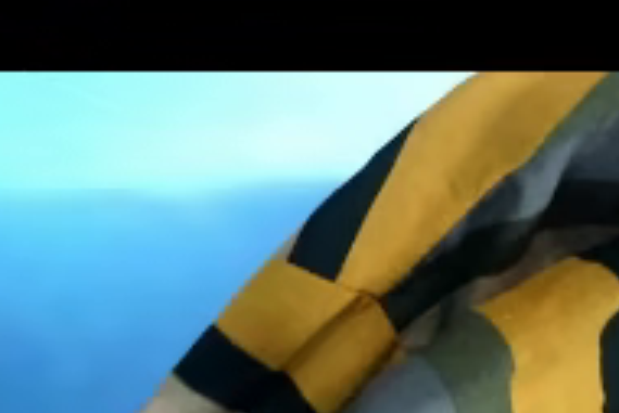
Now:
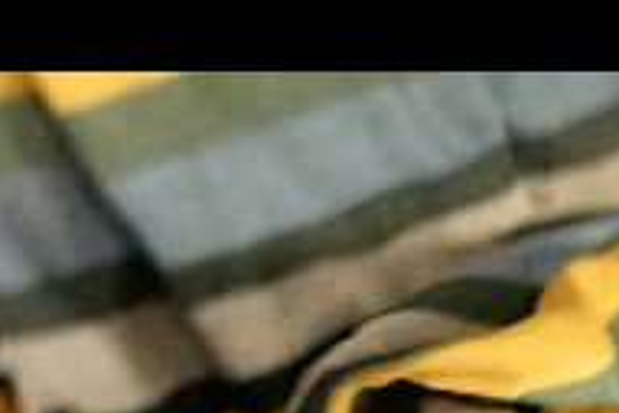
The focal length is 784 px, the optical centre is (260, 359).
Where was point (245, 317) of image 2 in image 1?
out of view
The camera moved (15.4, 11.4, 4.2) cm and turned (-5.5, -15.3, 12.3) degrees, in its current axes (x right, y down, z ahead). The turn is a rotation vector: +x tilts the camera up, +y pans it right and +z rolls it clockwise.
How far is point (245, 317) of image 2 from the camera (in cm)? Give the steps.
Match in image 1: out of view, so can't triangulate
Estimated depth ≈ 21.6 cm
